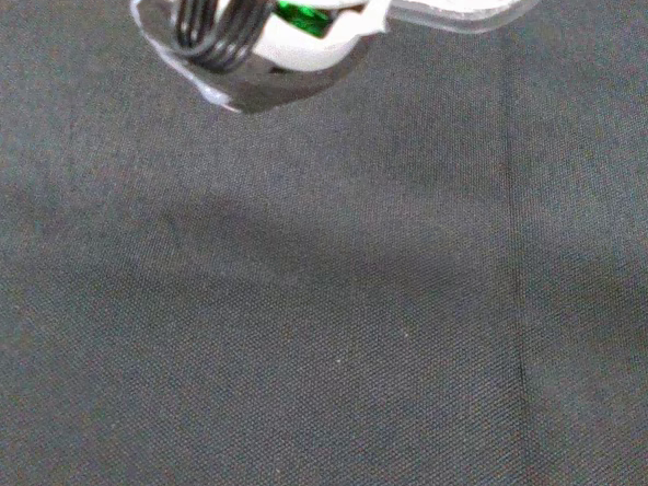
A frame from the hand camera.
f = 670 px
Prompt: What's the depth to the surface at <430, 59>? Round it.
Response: I'd estimate 0.21 metres.

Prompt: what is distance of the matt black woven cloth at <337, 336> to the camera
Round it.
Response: About 0.16 metres.

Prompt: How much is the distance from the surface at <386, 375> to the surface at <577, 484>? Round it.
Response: Roughly 0.05 metres.

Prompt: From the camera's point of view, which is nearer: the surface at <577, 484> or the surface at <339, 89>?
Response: The surface at <577, 484> is nearer the lens.

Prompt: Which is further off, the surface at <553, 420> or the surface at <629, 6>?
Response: The surface at <629, 6> is deeper.

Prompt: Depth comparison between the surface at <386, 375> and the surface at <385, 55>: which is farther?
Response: The surface at <385, 55>, by depth.

